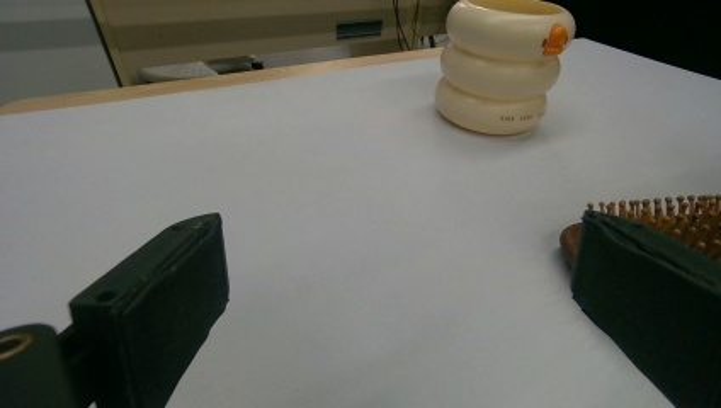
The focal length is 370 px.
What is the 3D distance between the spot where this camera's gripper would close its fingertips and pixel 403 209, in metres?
0.133

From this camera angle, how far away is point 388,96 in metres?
0.393

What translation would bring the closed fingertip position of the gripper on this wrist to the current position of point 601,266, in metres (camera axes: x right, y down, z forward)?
(0.043, 0.006, -0.034)

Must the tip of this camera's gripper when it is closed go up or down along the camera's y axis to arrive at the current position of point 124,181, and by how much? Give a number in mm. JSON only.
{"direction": "up", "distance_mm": 24}

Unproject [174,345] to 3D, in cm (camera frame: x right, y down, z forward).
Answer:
(-3.6, 2.7, 7.0)

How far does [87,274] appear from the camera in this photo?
0.192 meters

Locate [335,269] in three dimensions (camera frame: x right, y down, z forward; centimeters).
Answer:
(-1.4, 3.6, 20.2)

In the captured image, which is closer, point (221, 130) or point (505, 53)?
point (505, 53)

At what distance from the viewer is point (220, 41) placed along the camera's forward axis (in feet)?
4.354

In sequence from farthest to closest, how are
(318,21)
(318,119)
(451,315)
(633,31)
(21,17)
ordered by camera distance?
(318,21) > (633,31) > (21,17) > (318,119) > (451,315)

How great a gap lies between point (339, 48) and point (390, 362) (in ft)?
5.323

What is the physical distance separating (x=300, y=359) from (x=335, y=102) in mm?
274

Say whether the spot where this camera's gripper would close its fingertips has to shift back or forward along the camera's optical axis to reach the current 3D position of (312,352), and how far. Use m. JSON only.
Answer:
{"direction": "forward", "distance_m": 0.050}

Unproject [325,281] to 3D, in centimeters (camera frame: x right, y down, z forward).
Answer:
(-1.9, 4.1, 19.6)

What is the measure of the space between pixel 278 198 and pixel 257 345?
0.109 m

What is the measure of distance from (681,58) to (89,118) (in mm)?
1489

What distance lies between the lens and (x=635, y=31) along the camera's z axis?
1209 mm

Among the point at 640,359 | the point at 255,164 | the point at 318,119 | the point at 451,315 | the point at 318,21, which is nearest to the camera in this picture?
the point at 640,359

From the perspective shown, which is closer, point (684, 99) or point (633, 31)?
point (684, 99)

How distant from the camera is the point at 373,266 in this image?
8.10 inches

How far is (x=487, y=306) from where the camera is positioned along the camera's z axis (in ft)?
0.614

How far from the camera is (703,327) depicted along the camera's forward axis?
0.200 ft

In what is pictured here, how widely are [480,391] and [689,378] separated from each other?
10.2 centimetres

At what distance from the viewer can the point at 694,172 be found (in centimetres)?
29.8

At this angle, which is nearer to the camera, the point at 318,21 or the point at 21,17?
the point at 21,17

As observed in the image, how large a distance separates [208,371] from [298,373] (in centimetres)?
3.8

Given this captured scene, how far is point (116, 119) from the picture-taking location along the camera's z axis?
1.071 feet
